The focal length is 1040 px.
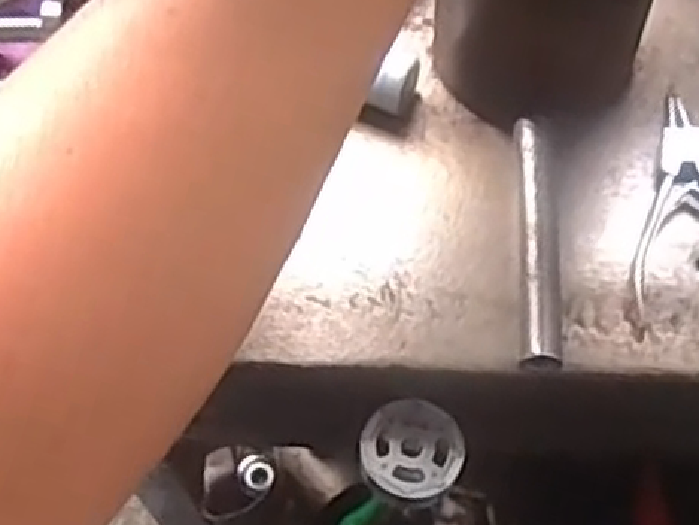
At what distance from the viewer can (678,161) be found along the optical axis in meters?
0.546

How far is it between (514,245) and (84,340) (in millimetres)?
335

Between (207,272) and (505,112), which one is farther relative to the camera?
(505,112)

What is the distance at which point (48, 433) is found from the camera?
236 millimetres

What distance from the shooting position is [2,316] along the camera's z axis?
0.738 feet

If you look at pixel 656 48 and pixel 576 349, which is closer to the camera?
pixel 576 349

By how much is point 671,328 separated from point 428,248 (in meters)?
0.127

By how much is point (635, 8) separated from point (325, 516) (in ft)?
1.598

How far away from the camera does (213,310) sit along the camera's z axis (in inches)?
10.48

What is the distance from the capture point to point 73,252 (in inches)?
9.29

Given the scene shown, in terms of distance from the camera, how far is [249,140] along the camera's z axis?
0.863ft

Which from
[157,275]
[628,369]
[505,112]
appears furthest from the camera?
[505,112]

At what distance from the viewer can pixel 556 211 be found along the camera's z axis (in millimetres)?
539

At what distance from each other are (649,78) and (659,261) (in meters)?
0.114

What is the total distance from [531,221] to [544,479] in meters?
0.416

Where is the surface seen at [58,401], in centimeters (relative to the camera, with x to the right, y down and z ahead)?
(-6.7, 3.2, 23.7)

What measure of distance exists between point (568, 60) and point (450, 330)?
159mm

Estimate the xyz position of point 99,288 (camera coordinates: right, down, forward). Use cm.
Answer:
(-5.8, 0.6, 24.0)

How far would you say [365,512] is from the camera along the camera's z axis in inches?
33.59

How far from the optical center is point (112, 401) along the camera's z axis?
248 millimetres

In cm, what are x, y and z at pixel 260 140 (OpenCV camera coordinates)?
(-2.3, -3.1, 26.6)

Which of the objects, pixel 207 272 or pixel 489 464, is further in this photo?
pixel 489 464

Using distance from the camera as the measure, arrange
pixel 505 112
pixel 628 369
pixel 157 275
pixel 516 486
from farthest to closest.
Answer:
pixel 516 486
pixel 505 112
pixel 628 369
pixel 157 275
